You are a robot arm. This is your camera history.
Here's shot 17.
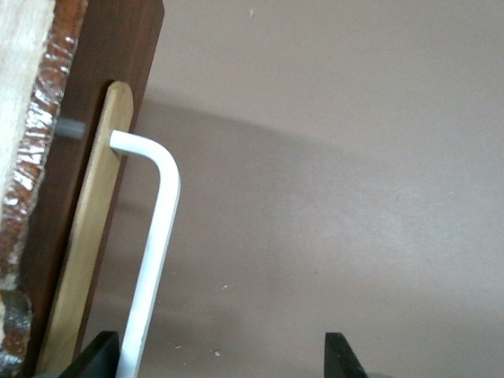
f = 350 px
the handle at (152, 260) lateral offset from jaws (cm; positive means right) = -2.6
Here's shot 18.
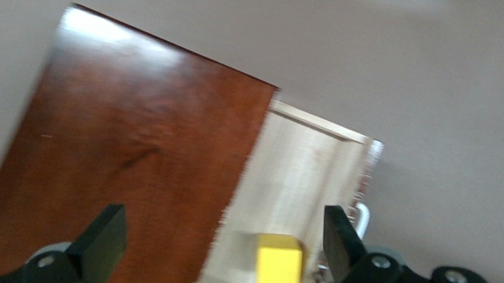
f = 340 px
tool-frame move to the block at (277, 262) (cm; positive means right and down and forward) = (4.8, 15.5, 22.0)
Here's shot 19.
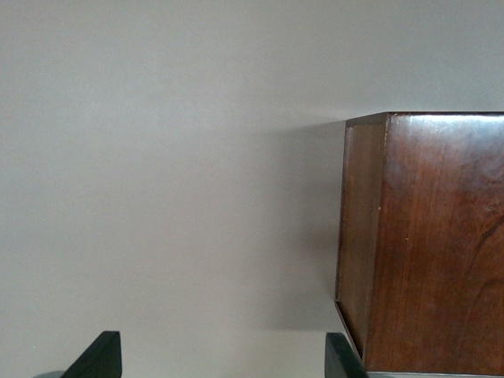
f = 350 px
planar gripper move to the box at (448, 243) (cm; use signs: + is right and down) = (26.2, -0.9)
